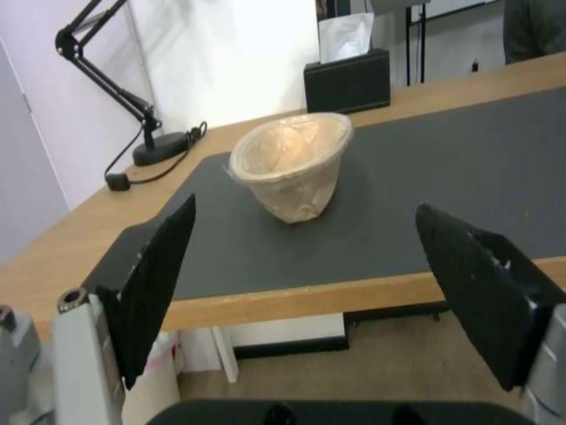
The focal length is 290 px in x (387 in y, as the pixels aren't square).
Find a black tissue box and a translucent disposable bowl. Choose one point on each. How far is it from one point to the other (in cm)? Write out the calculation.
Black tissue box: pixel (352, 84), depth ≈ 67.2 cm
Translucent disposable bowl: pixel (288, 155), depth ≈ 42.2 cm
Offset across the image ≈ 22.6 cm
Depth offset = 67.2 − 42.2 = 25.0 cm
Total distance = √(offset across the image² + depth offset²) = √(22.6² + 25.0²) = 33.7 cm
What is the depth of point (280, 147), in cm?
42.7
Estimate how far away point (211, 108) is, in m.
0.880
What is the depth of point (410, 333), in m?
1.198
